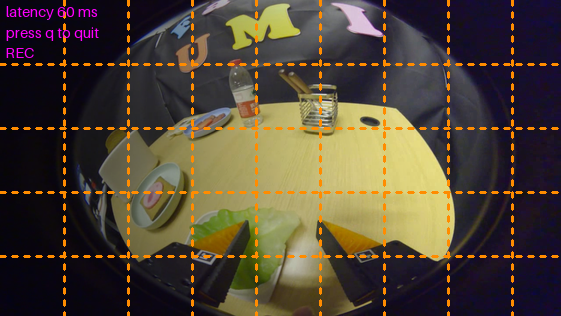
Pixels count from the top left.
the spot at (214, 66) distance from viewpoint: 21.2 inches
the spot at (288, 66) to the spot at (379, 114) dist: 17.4 inches
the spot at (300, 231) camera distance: 5.8 inches
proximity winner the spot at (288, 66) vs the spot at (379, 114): The spot at (379, 114)
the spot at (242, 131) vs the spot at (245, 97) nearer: The spot at (245, 97)
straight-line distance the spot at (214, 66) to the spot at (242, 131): 23.3 inches
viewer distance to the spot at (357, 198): 6.6 inches
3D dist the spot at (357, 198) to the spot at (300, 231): 3.6 inches
